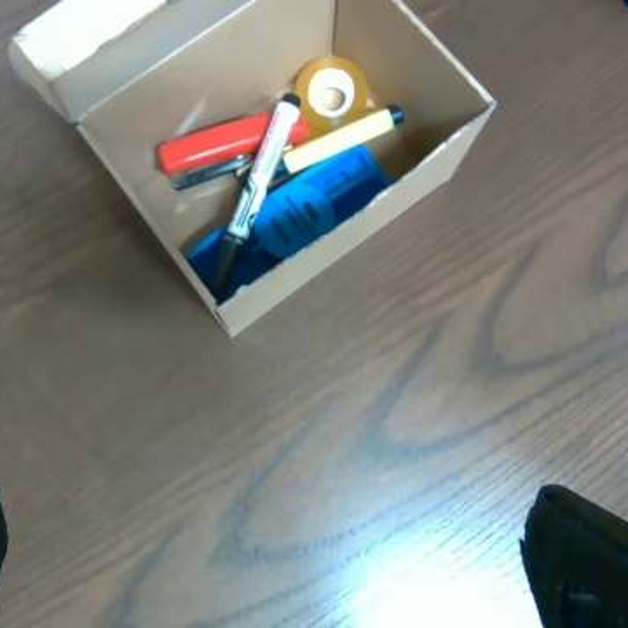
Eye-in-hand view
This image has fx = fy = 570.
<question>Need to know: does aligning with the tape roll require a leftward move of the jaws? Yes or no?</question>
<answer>no</answer>
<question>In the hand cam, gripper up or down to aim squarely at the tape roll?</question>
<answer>up</answer>
